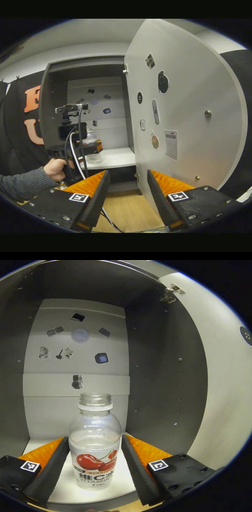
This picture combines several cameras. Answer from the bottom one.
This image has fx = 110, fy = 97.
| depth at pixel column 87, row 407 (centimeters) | 11.2 |
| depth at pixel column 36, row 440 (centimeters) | 23.6 |
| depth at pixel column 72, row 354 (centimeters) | 31.4 |
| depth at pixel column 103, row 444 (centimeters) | 10.3 |
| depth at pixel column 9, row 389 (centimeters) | 15.3 |
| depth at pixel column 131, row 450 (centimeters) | 11.0 |
